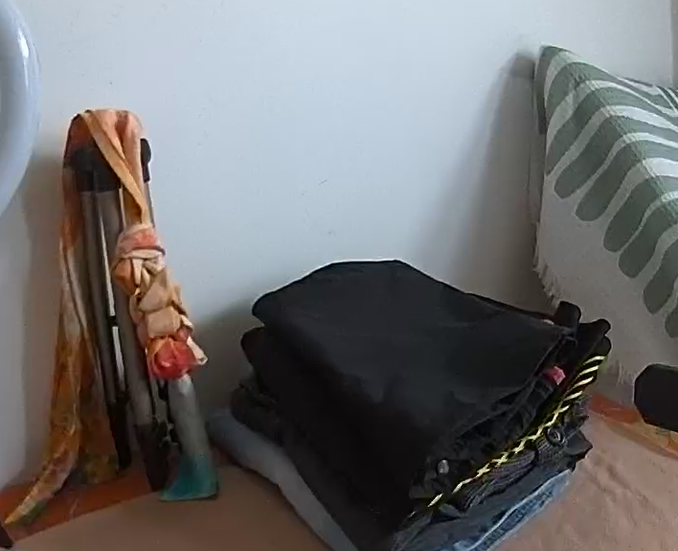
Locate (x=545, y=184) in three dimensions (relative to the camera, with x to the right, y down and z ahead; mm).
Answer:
(269, -127, 739)

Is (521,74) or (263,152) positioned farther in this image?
(521,74)

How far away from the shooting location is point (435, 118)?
0.692 m

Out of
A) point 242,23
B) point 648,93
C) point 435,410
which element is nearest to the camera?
point 435,410

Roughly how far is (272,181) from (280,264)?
0.284 feet

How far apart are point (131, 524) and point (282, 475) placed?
0.134 m

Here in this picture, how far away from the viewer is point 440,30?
2.199ft

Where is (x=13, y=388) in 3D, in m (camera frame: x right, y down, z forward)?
(-0.297, 0.094, 0.474)

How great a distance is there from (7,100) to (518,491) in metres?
0.467

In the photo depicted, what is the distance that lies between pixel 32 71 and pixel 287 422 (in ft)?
1.088

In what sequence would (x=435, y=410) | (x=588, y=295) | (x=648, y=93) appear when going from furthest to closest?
1. (x=648, y=93)
2. (x=588, y=295)
3. (x=435, y=410)

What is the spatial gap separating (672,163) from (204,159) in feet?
1.921

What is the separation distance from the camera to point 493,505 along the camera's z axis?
403 mm

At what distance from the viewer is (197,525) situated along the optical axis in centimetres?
43.5

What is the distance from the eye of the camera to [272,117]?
57.5 centimetres

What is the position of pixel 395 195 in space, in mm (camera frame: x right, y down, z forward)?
(65, -93, 682)

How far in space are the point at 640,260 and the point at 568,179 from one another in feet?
0.440

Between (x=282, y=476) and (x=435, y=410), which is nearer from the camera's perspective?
(x=435, y=410)

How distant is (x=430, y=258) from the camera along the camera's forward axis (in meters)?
0.734

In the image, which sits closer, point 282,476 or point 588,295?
point 282,476

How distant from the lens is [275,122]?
57.7 cm

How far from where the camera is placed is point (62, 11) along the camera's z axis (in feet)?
1.433

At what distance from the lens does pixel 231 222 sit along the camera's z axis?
0.573 m
